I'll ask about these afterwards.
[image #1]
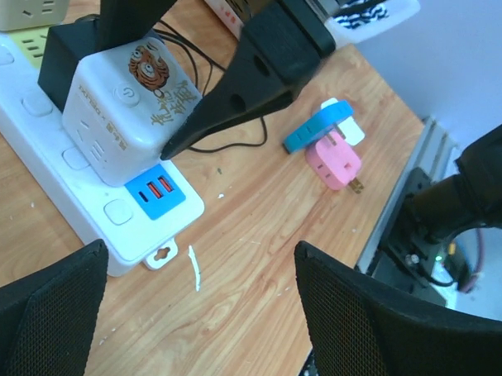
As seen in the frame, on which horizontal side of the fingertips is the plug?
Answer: right
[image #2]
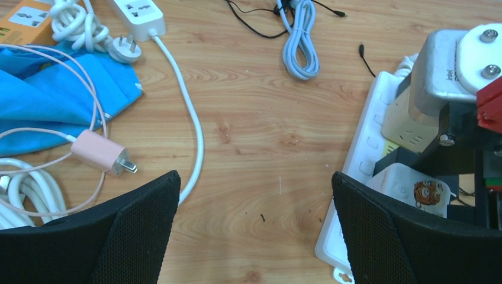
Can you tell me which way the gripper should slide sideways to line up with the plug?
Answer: left
